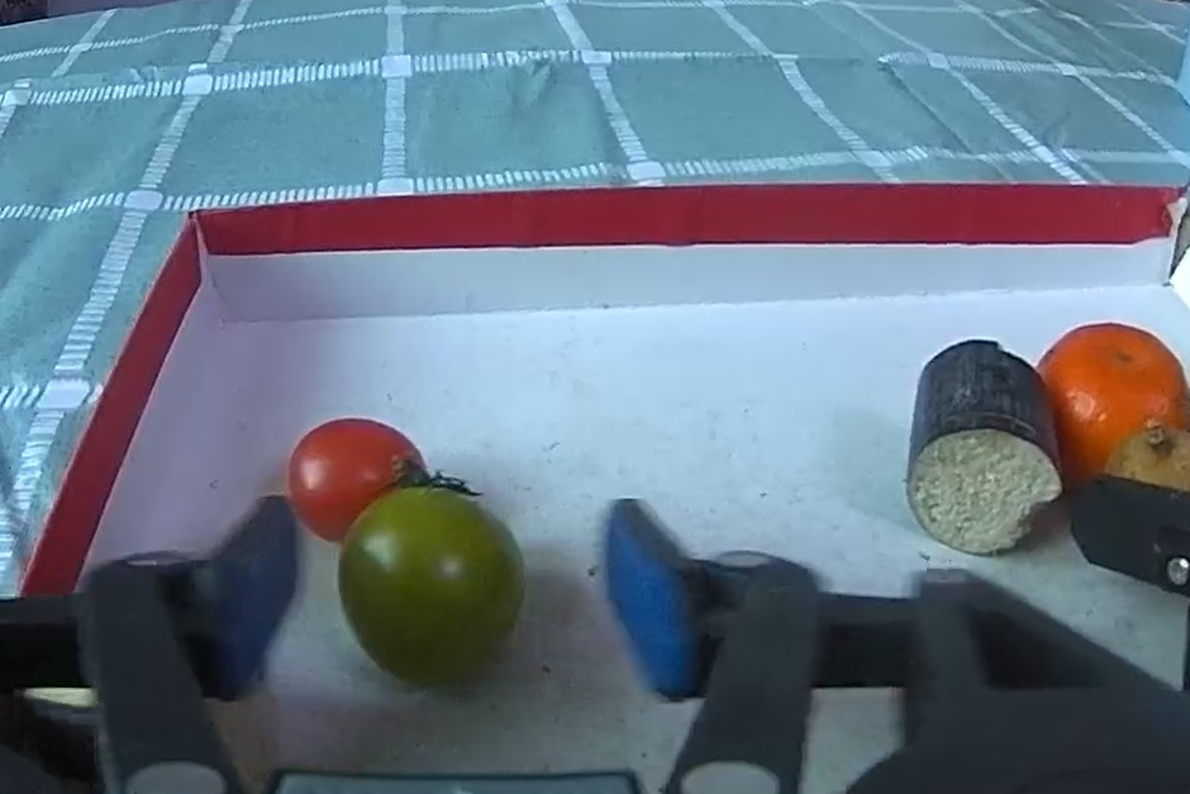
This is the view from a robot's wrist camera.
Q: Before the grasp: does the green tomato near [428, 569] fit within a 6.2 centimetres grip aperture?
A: Yes
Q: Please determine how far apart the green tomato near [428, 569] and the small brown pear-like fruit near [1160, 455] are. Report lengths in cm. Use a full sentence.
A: The actual distance between the green tomato near [428, 569] and the small brown pear-like fruit near [1160, 455] is close to 14.8 centimetres.
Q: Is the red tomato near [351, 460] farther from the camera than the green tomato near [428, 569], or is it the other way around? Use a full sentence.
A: Seen from the camera, of the red tomato near [351, 460] and the green tomato near [428, 569] the further one is the red tomato.
